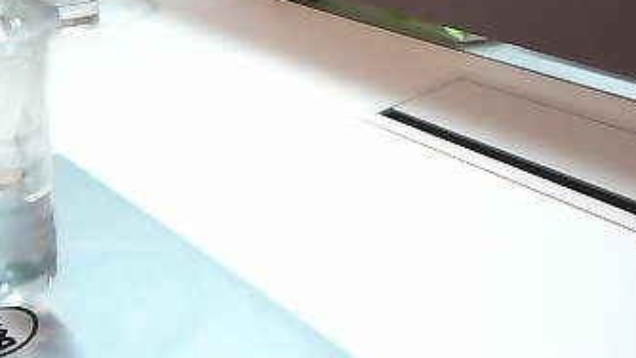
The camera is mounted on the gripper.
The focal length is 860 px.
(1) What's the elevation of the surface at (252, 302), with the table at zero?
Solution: 0.8 inches.
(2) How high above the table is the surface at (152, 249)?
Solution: 0.8 inches.
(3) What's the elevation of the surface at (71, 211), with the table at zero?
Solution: 0.7 inches.
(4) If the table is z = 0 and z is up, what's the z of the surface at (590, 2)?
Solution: 2.6 inches.
